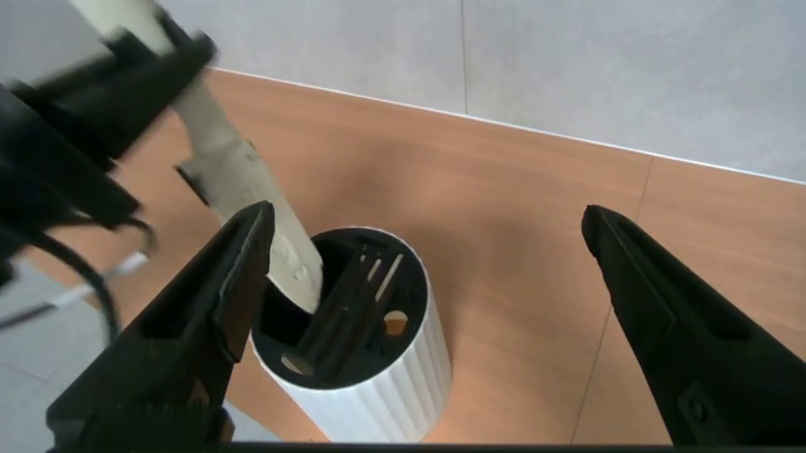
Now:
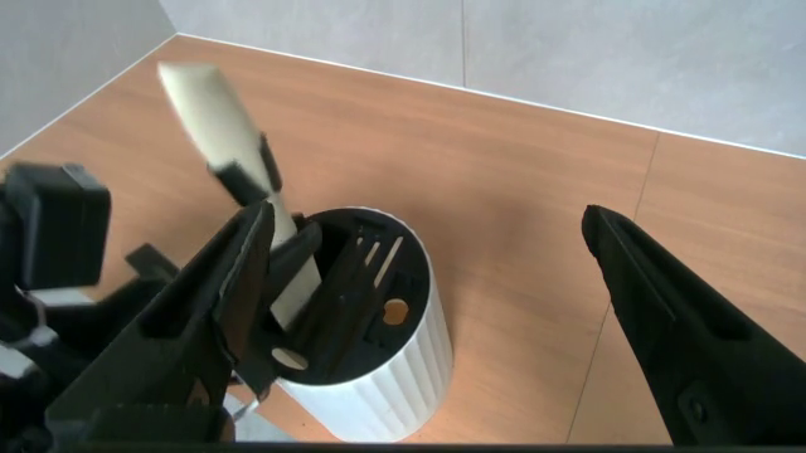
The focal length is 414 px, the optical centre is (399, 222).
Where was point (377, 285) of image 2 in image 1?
[378, 298]
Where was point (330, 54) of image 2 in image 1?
[338, 83]
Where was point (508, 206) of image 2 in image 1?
[507, 228]
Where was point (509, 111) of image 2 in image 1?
[509, 136]
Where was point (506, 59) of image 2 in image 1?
[505, 88]
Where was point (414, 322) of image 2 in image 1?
[413, 332]
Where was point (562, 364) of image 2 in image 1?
[560, 380]
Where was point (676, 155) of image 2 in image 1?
[671, 178]
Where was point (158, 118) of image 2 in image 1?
[173, 144]
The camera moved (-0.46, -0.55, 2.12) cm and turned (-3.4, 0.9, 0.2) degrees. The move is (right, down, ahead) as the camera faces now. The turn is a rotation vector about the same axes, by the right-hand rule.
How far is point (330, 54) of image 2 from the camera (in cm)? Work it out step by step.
Match in image 1: (338, 83)
Lens distortion: small
With the camera's turn undone = (338, 83) rotated by (3.4, -0.9, -0.2) degrees = (329, 55)
Disparity in x = 329 - 330 = -1 px, too small to triangulate
Depth ≈ 85.3 cm
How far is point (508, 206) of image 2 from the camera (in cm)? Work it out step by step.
Match in image 1: (507, 228)
Lens distortion: small
With the camera's turn undone = (507, 228) rotated by (3.4, -0.9, -0.2) degrees = (500, 203)
Disparity in x = 500 - 508 = -8 px, too small to triangulate
Depth ≈ 57.2 cm
